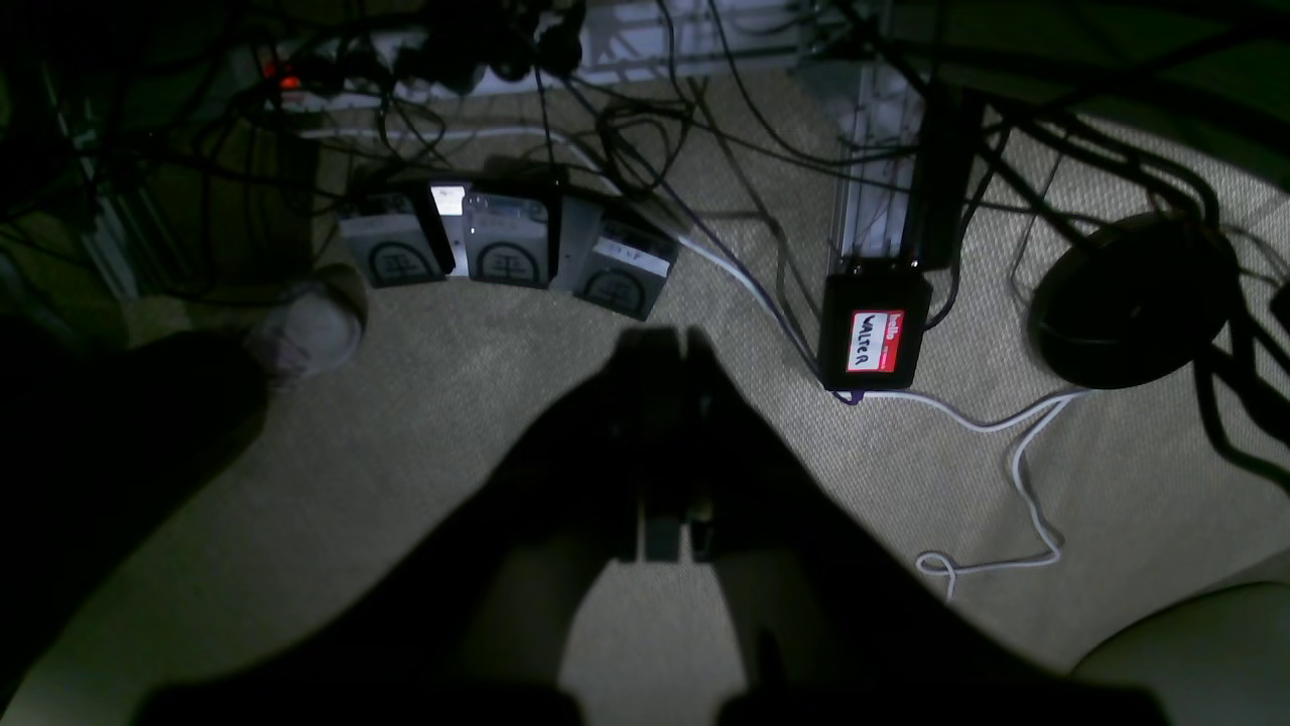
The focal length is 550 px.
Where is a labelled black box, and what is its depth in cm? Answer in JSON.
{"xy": [874, 337], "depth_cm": 58.7}
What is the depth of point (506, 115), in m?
0.539
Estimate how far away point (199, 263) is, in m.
0.631
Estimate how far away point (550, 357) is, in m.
0.688
